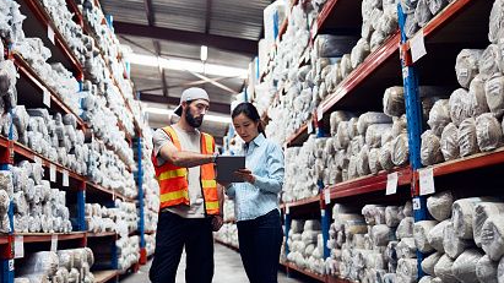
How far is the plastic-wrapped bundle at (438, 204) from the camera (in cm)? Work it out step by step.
Endpoints: (440, 192), (440, 221)
Actual size ≈ 15.8 cm
Size in the image = 221 − 192 = 29 px
Focal length ≈ 560 px
Distance from the camera = focal length × actual size / size in the image = 560 × 15.8 / 29 = 305.1 cm
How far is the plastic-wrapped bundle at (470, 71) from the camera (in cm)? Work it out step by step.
Endpoints: (470, 49), (462, 87)
Actual size ≈ 19.6 cm
Size in the image = √((470 − 462)² + (87 − 49)²) = 39 px
Distance from the camera = focal length × actual size / size in the image = 560 × 19.6 / 39 = 281.4 cm
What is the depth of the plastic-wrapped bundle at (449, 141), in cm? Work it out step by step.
Endpoints: (448, 123), (450, 160)
Actual size ≈ 19.3 cm
Size in the image = √((450 − 448)² + (160 − 123)²) = 37 px
Distance from the camera = focal length × actual size / size in the image = 560 × 19.3 / 37 = 292.1 cm
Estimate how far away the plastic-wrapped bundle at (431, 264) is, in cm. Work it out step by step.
Endpoints: (436, 251), (426, 274)
Actual size ≈ 13.7 cm
Size in the image = √((436 − 426)² + (274 − 251)²) = 25 px
Distance from the camera = focal length × actual size / size in the image = 560 × 13.7 / 25 = 306.9 cm
